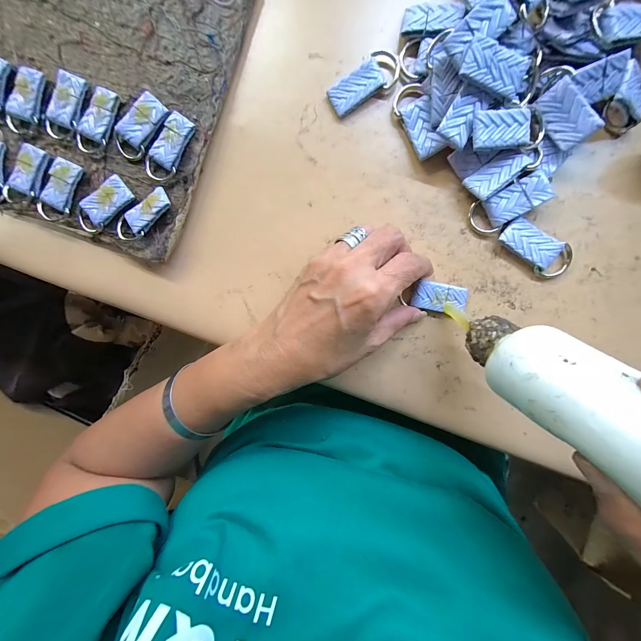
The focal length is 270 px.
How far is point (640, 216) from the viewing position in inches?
7.00

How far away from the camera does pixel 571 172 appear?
0.179 metres

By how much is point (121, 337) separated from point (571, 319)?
710 mm

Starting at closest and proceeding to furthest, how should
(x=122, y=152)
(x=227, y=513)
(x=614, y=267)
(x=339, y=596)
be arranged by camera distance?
(x=339, y=596)
(x=227, y=513)
(x=614, y=267)
(x=122, y=152)

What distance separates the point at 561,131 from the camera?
0.166 metres

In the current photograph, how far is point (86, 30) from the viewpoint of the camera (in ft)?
0.659

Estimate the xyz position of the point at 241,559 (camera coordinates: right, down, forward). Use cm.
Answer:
(-4.0, 12.3, 13.8)

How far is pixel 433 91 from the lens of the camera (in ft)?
0.559

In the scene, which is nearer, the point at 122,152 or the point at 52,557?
the point at 52,557

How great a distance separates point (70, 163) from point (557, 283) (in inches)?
14.52

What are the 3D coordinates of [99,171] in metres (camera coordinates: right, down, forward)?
(-0.172, -0.116, 0.209)

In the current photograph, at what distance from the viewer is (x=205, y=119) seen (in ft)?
0.634

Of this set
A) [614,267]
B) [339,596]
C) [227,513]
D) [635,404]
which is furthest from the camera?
[614,267]

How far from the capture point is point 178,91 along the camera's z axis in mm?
197

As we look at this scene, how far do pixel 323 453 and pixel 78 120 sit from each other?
0.309 m

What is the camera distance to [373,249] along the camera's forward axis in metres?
0.150

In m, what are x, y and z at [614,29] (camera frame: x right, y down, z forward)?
(0.169, -0.167, 0.155)

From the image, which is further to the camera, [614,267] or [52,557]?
[614,267]

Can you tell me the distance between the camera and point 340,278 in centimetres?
14.2

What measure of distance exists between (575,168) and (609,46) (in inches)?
2.51

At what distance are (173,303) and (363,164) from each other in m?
0.179

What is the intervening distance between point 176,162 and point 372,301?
180mm

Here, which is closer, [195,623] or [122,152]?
[195,623]
